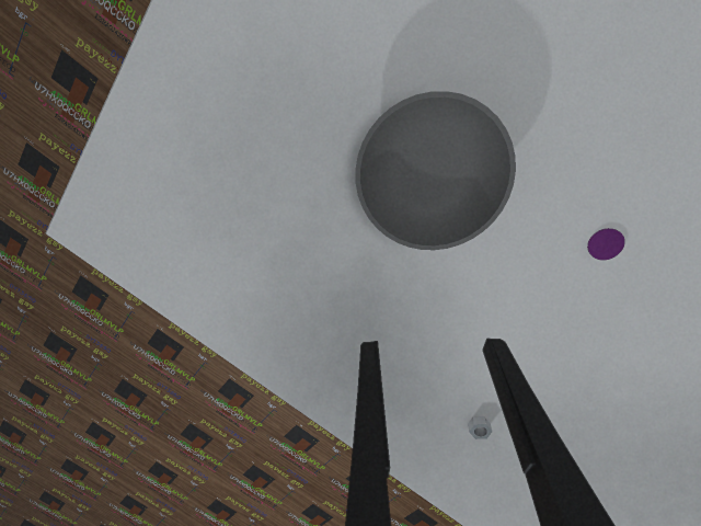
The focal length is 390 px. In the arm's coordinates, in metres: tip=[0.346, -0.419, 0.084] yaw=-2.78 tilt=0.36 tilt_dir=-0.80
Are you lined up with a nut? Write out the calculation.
Nut: pixel (480, 432)
Going straight down, the gripper lands at: (418, 233)
Offset right in the image ~ 0.062 m
Offset up in the image ~ -0.175 m
Image right, in the arm's axes = (cos(yaw), sin(yaw)) = (cos(-2.78), sin(-2.78)) = (-0.935, -0.354)
Image up, in the arm's axes = (-sin(yaw), cos(yaw)) = (0.354, -0.935)
Move = offset right * image right + offset up * image up = 0.062 * (-0.935, -0.354) + (-0.175) * (0.354, -0.935) = (-0.120, 0.142) m
Target = tip + move = (0.346, -0.419) + (-0.120, 0.142) = (0.226, -0.277) m
Length of the move = sqrt((-0.120)**2 + 0.142**2) = 0.186 m
Lined up (within 0.02 m)? 0.186 >= 0.02, so no
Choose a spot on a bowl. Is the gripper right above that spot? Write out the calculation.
Bowl: pixel (435, 170)
Going straight down, the gripper lands at: (418, 233)
Offset right in the image ~ 0.008 m
Offset up in the image ~ 0.039 m
Image right, in the arm's axes = (cos(yaw), sin(yaw)) = (cos(-2.78), sin(-2.78)) = (-0.935, -0.354)
Image up, in the arm's axes = (-sin(yaw), cos(yaw)) = (0.354, -0.935)
Move = offset right * image right + offset up * image up = 0.008 * (-0.935, -0.354) + 0.039 * (0.354, -0.935) = (0.006, -0.039) m
Target = tip + move = (0.346, -0.419) + (0.006, -0.039) = (0.352, -0.458) m
Length of the move = sqrt(0.006**2 + (-0.039)**2) = 0.039 m
Lined up (within 0.02 m)? 0.039 >= 0.02, so no
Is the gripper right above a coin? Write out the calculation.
Coin: pixel (606, 243)
Going straight down, the gripper lands at: (418, 233)
Offset right in the image ~ 0.121 m
Offset up in the image ~ -0.007 m
Image right, in the arm's axes = (cos(yaw), sin(yaw)) = (cos(-2.78), sin(-2.78)) = (-0.935, -0.354)
Image up, in the arm's axes = (-sin(yaw), cos(yaw)) = (0.354, -0.935)
Move = offset right * image right + offset up * image up = 0.121 * (-0.935, -0.354) + (-0.007) * (0.354, -0.935) = (-0.116, -0.036) m
Target = tip + move = (0.346, -0.419) + (-0.116, -0.036) = (0.230, -0.455) m
Length of the move = sqrt((-0.116)**2 + (-0.036)**2) = 0.121 m
Lined up (within 0.02 m)? 0.121 >= 0.02, so no
